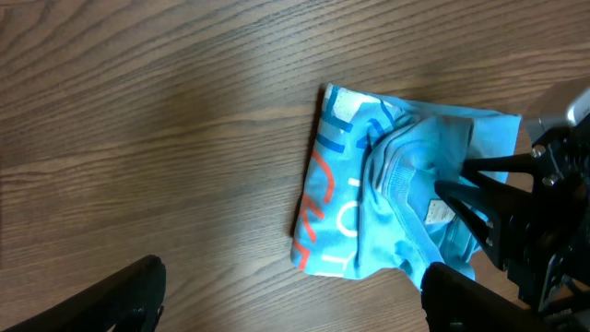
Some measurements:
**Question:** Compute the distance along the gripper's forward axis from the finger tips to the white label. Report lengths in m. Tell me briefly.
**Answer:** About 0.187 m along the axis.

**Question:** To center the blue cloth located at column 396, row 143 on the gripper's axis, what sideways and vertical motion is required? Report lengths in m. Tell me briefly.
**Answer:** Go 0.094 m to the right and 0.030 m down.

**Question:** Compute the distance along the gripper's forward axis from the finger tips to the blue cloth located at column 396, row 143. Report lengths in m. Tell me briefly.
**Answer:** About 0.188 m along the axis.

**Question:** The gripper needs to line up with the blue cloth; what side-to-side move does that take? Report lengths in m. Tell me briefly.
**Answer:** Estimate: 0.094 m to the right.

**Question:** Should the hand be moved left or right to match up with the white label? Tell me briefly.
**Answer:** Pretty sure it's right.

